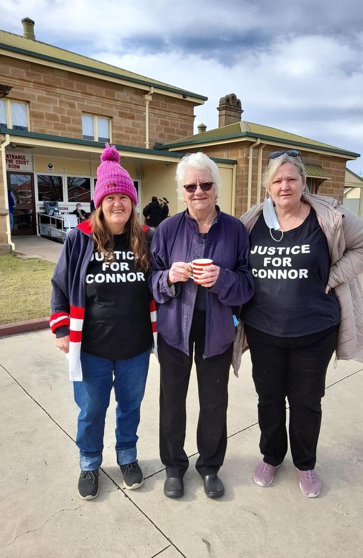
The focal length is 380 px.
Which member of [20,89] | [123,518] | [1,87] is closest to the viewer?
[123,518]

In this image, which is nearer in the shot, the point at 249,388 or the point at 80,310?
the point at 80,310

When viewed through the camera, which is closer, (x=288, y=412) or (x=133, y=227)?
(x=133, y=227)

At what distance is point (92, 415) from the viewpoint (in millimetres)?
2260

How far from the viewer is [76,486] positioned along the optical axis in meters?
2.34

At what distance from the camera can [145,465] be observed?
2564 millimetres

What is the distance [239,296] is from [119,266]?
692 millimetres

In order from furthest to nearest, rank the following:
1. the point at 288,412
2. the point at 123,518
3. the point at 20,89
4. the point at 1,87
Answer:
the point at 20,89 > the point at 1,87 > the point at 288,412 > the point at 123,518

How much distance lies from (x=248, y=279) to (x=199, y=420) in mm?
937

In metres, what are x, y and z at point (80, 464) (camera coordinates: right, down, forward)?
(-0.62, 1.14, 2.35)

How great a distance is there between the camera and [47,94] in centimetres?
1536

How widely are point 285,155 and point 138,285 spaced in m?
1.11

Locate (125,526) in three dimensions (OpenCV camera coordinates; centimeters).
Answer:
(-30, 132, 204)

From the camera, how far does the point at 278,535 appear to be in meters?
2.00

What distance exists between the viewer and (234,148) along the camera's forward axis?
15875 mm

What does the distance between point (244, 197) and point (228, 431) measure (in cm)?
1396

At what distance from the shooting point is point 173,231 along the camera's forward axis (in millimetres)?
2207

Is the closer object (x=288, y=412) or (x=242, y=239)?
(x=242, y=239)

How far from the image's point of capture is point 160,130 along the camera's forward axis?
1873 cm

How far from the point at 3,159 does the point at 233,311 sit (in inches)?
424

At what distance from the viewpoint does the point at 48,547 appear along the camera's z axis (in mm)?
1911

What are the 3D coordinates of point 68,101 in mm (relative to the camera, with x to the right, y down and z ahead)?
(-4698, -7366, 15898)

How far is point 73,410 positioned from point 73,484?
0.88 metres
